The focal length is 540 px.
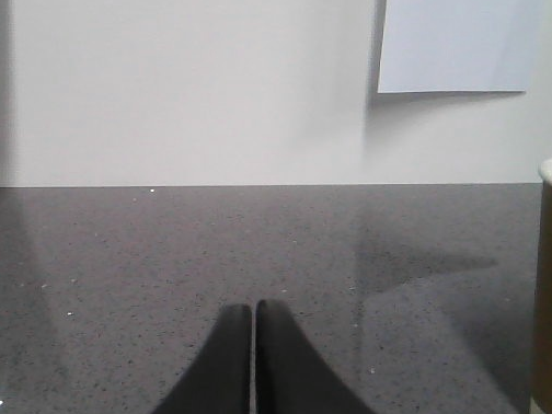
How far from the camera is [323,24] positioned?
24.06 inches

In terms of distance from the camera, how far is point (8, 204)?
58.5cm

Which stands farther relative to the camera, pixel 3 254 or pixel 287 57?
pixel 287 57

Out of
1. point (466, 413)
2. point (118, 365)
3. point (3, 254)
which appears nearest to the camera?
point (466, 413)

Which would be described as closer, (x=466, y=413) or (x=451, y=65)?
(x=466, y=413)

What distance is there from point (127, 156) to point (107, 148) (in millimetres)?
25

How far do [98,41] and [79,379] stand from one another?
422 millimetres

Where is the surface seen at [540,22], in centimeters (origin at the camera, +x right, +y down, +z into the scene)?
(29.6, -20.8, 62.3)

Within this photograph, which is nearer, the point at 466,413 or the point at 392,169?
the point at 466,413

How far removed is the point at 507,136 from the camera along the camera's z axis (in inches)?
26.35

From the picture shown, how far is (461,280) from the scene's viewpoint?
431mm

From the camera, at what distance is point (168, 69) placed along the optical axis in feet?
2.030

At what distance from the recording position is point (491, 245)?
498mm

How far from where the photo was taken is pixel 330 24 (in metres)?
0.611

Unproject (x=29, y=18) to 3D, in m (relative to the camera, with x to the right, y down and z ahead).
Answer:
(-0.272, -0.209, 0.585)

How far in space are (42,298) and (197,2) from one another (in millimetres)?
368

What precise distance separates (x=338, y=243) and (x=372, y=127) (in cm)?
21.4

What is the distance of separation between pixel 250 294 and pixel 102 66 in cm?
35.8

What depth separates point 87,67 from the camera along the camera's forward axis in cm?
61.0

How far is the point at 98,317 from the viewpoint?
14.40 inches

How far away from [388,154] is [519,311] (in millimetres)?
315

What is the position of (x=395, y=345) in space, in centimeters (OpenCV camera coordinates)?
(7.4, 8.6, 34.2)

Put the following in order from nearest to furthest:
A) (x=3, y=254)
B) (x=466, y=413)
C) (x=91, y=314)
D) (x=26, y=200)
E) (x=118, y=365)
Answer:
(x=466, y=413) < (x=118, y=365) < (x=91, y=314) < (x=3, y=254) < (x=26, y=200)
